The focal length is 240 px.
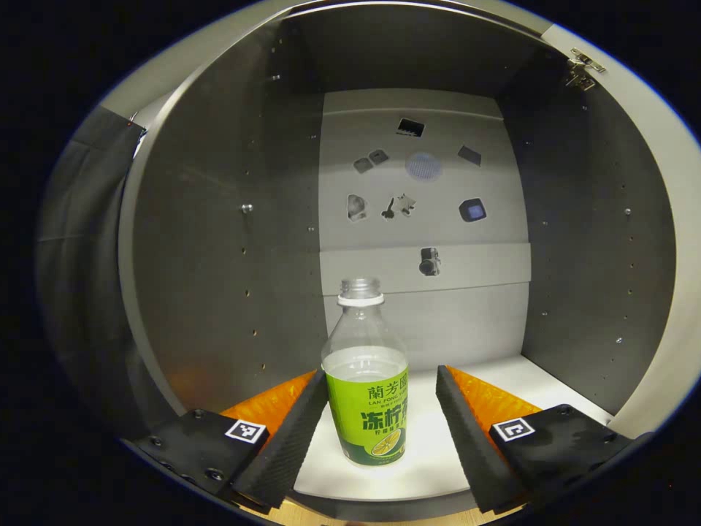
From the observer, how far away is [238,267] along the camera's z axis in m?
0.149

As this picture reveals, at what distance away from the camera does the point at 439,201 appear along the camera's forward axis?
0.333m

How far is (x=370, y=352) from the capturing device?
0.134 metres

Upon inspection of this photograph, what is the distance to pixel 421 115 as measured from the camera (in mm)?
336

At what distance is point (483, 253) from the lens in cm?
31.6

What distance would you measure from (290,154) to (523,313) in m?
0.442

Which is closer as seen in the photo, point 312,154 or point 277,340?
point 277,340

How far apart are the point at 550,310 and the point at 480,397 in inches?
11.13

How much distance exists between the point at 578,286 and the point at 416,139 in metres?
0.365

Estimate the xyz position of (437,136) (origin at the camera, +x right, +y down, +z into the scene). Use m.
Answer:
(0.145, -0.253, 0.332)

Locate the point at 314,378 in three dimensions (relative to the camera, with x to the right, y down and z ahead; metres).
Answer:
(-0.025, 0.083, 0.131)

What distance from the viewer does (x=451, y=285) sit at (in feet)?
1.063

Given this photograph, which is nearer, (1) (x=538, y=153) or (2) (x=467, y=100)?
(1) (x=538, y=153)

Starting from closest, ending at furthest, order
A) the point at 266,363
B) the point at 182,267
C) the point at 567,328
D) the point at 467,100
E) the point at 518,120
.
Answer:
the point at 182,267 → the point at 266,363 → the point at 567,328 → the point at 518,120 → the point at 467,100

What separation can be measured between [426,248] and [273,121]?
27.7cm

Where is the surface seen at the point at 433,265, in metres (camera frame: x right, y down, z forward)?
(0.122, 0.004, 0.328)

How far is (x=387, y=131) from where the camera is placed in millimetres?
345

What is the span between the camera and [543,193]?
0.824 ft

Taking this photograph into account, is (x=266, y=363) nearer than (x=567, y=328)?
Yes

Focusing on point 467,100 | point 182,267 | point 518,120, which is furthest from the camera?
point 467,100

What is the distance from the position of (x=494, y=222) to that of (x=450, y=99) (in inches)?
12.00

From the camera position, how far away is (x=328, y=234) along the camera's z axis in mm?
356

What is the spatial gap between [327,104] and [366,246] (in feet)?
1.103
